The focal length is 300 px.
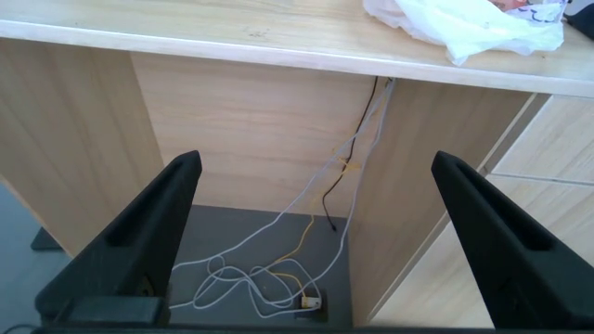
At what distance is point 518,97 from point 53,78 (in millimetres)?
801

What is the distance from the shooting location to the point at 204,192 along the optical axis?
1.301m

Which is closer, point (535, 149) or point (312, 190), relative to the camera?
point (535, 149)

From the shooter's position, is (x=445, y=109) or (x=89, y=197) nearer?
(x=445, y=109)

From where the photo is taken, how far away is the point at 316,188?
4.059 feet

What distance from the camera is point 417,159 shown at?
683 mm

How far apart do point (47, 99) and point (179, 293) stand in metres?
0.785

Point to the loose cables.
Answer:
(277,269)

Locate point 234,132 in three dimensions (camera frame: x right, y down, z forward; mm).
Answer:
(-212, -141, 1055)

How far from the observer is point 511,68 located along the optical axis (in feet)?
0.977

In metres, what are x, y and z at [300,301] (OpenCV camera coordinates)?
(0.015, 0.470, 1.127)

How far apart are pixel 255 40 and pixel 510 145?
33.4 centimetres

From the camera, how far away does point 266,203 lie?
132.9 centimetres

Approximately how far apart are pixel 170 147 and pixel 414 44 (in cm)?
98.2

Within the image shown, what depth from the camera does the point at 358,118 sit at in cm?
98.3

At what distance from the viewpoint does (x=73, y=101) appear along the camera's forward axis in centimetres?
67.3

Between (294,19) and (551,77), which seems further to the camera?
(294,19)

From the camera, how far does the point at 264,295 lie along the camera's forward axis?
1135mm
